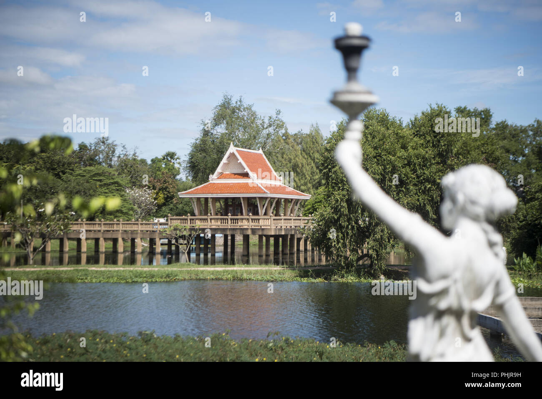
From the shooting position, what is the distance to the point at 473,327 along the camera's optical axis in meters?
3.14

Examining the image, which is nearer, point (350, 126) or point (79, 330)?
point (350, 126)

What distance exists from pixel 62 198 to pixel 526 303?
1644 centimetres

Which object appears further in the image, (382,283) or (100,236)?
(100,236)

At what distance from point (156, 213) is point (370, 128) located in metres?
39.6

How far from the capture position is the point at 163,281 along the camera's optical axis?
26.5 meters

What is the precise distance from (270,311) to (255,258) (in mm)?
22064

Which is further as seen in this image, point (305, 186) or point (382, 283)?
point (305, 186)

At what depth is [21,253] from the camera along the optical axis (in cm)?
4291

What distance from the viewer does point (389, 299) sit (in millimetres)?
21125

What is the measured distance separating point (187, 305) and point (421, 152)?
1564 cm

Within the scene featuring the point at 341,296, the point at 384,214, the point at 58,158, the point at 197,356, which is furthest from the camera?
the point at 58,158

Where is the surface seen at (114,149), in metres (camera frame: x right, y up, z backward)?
(-20.37, 6.52, -62.00)

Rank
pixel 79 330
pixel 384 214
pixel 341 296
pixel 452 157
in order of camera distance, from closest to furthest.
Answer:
1. pixel 384 214
2. pixel 79 330
3. pixel 341 296
4. pixel 452 157

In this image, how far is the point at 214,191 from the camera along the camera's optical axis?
1641 inches

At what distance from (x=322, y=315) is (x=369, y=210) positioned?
32.5 feet

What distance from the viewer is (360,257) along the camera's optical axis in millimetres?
27469

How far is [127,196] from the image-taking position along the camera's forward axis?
5316 centimetres

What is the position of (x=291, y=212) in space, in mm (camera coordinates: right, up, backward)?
(2081, -1324, -48188)

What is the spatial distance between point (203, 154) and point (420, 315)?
57062 millimetres

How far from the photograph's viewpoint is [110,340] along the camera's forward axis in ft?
38.3

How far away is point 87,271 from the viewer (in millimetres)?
27500

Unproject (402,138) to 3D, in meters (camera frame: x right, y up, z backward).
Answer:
(7.81, 3.59, -28.30)
